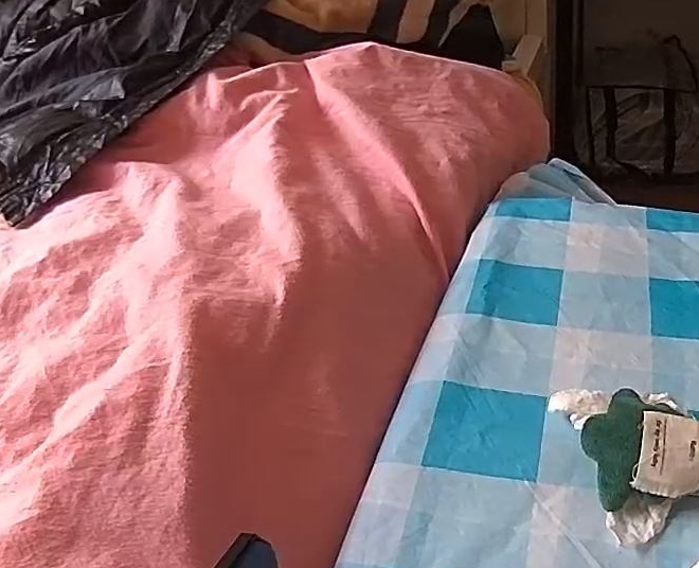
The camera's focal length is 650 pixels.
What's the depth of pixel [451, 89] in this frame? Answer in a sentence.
Relative to the camera, pixel [451, 89] sits at a depth of 57.4 cm.
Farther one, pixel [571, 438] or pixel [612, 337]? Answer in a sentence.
Of the two, pixel [571, 438] and pixel [612, 337], the farther is pixel [612, 337].
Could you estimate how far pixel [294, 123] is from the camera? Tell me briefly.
The camera's distance to pixel [294, 123] comes out to 51.7 cm.
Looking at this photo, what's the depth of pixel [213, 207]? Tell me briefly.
The camera sees pixel [213, 207] at a depth of 45.1 cm.
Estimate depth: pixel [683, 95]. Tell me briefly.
The distance from the camera to pixel [683, 95] is 122.7 cm.
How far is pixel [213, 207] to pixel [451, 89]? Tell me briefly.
The distance of pixel [213, 207] from pixel [451, 89] is about 25.2 cm.
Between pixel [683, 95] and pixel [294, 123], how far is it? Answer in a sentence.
A straight line from pixel [294, 123] to pixel [683, 95] would be 106.4 cm long.
